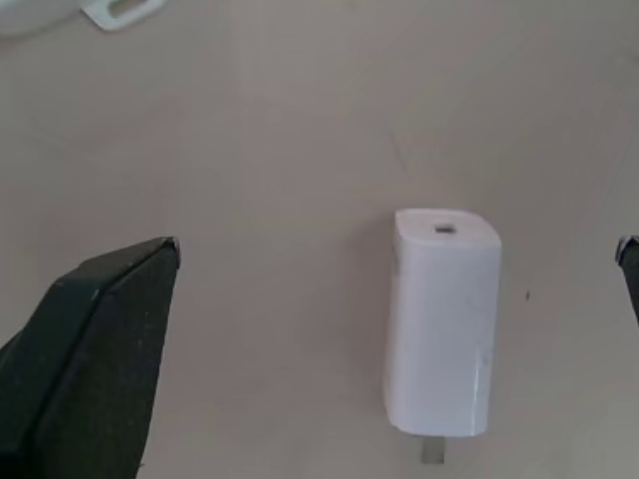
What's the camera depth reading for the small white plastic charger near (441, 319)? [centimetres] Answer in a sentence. The depth of the small white plastic charger near (441, 319) is 15.2 cm.
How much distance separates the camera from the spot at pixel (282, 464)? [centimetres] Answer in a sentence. Along the camera's viewing axis, the spot at pixel (282, 464) is 19.7 cm out.
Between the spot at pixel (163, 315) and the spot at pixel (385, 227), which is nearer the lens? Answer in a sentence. In the comparison between the spot at pixel (385, 227) and the spot at pixel (163, 315), the closer to the camera is the spot at pixel (163, 315).
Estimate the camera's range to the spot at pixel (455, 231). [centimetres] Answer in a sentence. Looking through the camera, the spot at pixel (455, 231) is about 15.6 cm away.
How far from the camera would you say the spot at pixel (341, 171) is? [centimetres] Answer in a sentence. The distance from the camera to the spot at pixel (341, 171) is 17.9 cm.
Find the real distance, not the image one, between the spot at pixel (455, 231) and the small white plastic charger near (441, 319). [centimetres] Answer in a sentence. Measured point to point, the spot at pixel (455, 231) and the small white plastic charger near (441, 319) are 2.1 cm apart.
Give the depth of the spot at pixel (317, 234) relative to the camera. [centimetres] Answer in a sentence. The distance between the lens and the spot at pixel (317, 234) is 18.3 cm.
